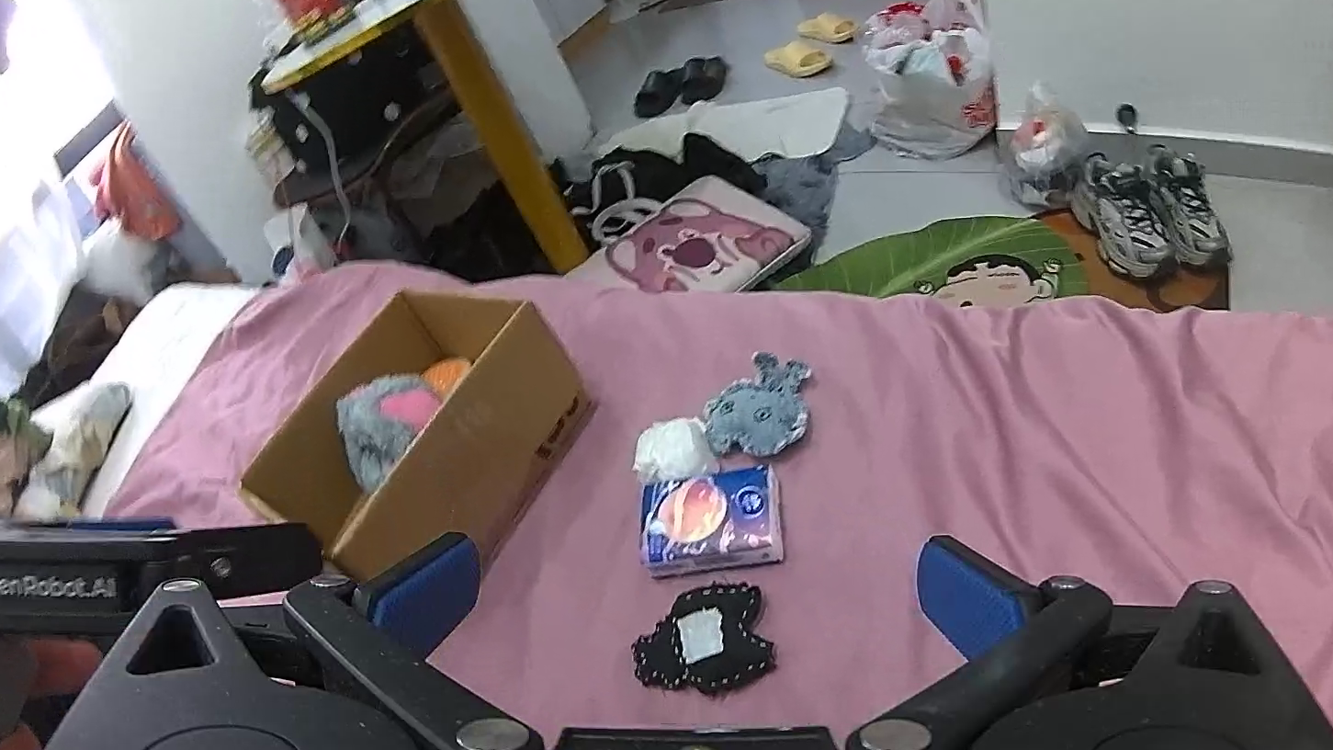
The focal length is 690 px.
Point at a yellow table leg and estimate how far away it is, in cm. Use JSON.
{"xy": [444, 27], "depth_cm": 90.1}
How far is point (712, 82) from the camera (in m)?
1.80
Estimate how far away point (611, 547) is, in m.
0.38
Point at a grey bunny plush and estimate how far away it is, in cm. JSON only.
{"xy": [760, 416], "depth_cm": 38.4}
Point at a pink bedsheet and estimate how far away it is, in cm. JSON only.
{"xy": [1143, 454], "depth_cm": 28.9}
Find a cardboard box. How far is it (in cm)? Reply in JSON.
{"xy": [480, 462], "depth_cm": 38.3}
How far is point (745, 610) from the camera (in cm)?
31.7
